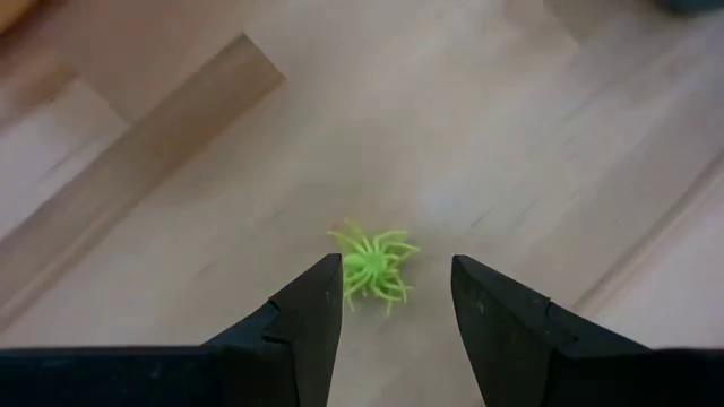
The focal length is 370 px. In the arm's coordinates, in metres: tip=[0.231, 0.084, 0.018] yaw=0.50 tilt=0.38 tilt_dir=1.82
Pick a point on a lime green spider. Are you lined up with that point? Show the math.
Lime green spider: at (373, 256)
Spot straight below the gripper: (386, 259)
Gap right in the image ≈ -0.005 m
Gap up in the image ≈ 0.002 m
Image right, in the arm's axes = (cos(yaw), sin(yaw)) = (cos(0.50), sin(0.50)) = (0.878, 0.479)
Image up, in the arm's axes = (-sin(yaw), cos(yaw)) = (-0.479, 0.878)
Move = gap right · image right + gap up · image up = -0.005 · (0.878, 0.479) + 0.002 · (-0.479, 0.878) = (-0.005, -0.001) m
New position = tip + move = (0.231, 0.084) + (-0.005, -0.001) = (0.226, 0.083) m
Length of the move = √((-0.005)² + (-0.001)²) = 0.005 m
Lined up (within 0.02 m)? 0.005 < 0.02, so yes
